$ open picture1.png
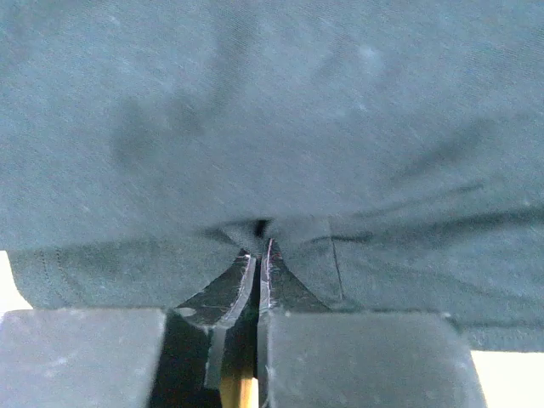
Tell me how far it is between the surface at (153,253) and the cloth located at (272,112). 9.0 cm
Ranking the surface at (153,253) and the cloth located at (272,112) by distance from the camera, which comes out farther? the surface at (153,253)
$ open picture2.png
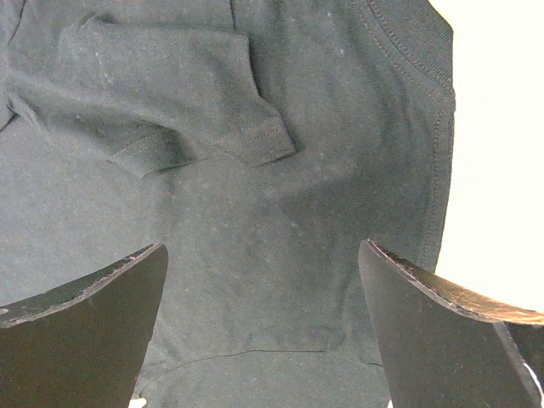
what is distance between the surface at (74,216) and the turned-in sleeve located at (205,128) 14.6 cm
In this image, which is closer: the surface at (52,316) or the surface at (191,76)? the surface at (52,316)
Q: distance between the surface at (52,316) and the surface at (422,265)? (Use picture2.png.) 17.5 cm
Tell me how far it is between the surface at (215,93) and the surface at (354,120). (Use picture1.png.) 5.7 cm
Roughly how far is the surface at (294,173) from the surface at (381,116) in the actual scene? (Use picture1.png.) 4.1 cm
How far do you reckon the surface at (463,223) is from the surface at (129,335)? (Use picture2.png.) 16.5 cm
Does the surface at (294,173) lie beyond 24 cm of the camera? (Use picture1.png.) no
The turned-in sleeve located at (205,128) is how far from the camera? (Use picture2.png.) 20.6 cm
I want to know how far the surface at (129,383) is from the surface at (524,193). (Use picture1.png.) 16.3 cm
